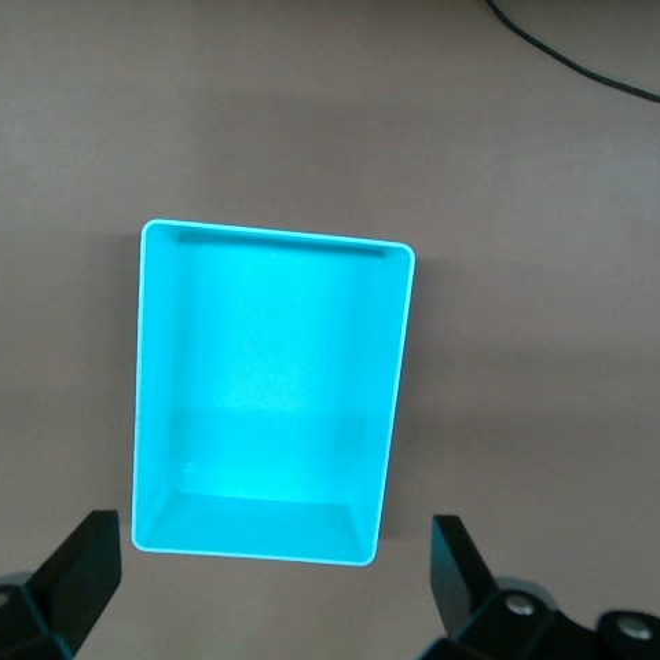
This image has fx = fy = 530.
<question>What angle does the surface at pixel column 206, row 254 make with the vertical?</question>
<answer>89 degrees</answer>
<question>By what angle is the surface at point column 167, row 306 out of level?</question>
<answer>86 degrees</answer>
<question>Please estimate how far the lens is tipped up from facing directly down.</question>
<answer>11 degrees</answer>
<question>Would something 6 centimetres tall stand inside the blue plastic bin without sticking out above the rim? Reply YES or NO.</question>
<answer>YES</answer>
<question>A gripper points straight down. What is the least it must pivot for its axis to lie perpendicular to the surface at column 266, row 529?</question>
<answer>87 degrees</answer>
